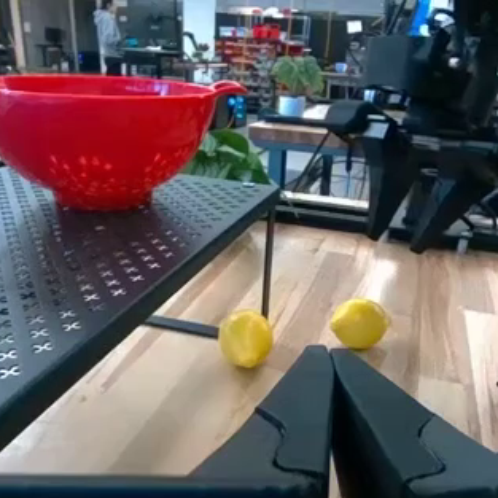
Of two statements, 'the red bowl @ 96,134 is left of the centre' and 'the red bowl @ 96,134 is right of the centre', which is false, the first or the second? The second.
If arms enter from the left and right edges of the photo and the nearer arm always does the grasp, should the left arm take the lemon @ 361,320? No.
